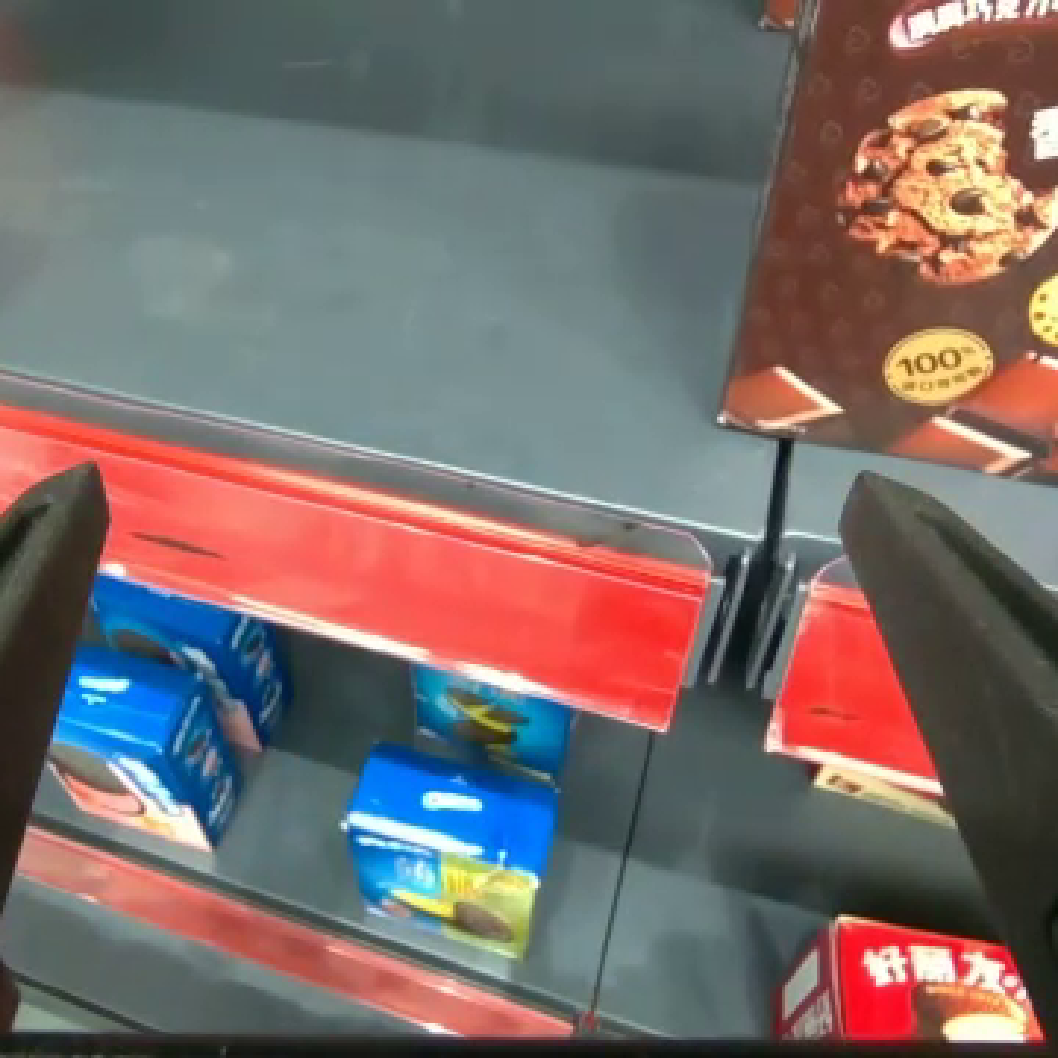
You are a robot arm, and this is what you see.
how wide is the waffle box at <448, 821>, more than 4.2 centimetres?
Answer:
Yes
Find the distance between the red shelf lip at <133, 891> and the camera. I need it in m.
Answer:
About 0.565 metres
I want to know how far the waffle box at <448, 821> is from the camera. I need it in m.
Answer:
About 0.449 metres
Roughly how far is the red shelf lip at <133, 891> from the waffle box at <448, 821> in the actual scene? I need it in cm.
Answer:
About 22.8 centimetres
